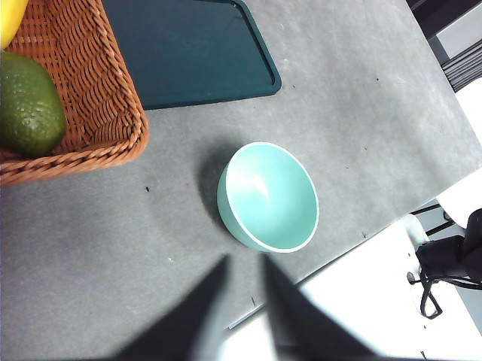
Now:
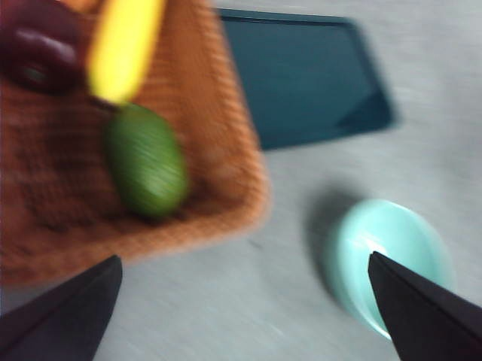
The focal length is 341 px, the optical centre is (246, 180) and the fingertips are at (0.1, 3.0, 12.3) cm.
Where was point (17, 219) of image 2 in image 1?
out of view
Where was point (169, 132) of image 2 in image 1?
[45, 76]
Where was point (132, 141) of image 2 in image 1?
[5, 80]
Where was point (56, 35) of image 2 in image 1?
out of view
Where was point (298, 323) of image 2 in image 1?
[191, 253]
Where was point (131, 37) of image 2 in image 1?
out of view
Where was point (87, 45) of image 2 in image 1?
out of view
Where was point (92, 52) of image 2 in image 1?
out of view
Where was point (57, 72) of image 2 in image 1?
out of view
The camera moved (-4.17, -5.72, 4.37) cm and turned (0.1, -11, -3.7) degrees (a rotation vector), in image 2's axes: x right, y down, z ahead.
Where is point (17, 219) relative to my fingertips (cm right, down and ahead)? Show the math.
In image 1: out of view, so can't triangulate
Estimated depth ≈ 23.6 cm
Right of the camera = (x - centre x) · depth / focal length = (17 - 246) · 23.6 / 341 = -15.8 cm
Down from the camera = (y - centre y) · depth / focal length = (219 - 180) · 23.6 / 341 = 2.7 cm
From the fingertips = (right, down, depth) - fingertips = (-15.8, 2.7, 23.6) - (0.1, 3.0, 12.3) = (-15.9, -0.3, 11.3) cm
Between the fingers? no
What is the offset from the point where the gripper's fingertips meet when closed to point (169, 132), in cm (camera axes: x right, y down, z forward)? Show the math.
In image 1: (45, 76)
Lens distortion: small
Without the rotation = (45, 76) rotated by (-0.1, 11, 3.7) degrees = (131, 76)
Parallax in y = 76 - 132 = -56 px
Pixels from centre = 76 - 180 = -104 px
Depth = (focal length · move down - pixels from centre · move ahead) / parallax = (341 · (-5.72) - (-104) · 4.37) / (-56) = (-1950.52 - (-454.48)) / (-56) = -1496.04 / (-56) = 26.7 cm
Right of the camera = (x - centre x) · depth / focal length = (169 - 246) · 26.7 / 341 = -6.0 cm
Down from the camera = (y - centre y) · depth / focal length = (132 - 180) · 26.7 / 341 = -3.8 cm
From the fingertips = (right, down, depth) - fingertips = (-6.0, -3.8, 26.7) - (0.1, 3.0, 12.3) = (-6.1, -6.8, 14.4) cm
Between the fingers? no
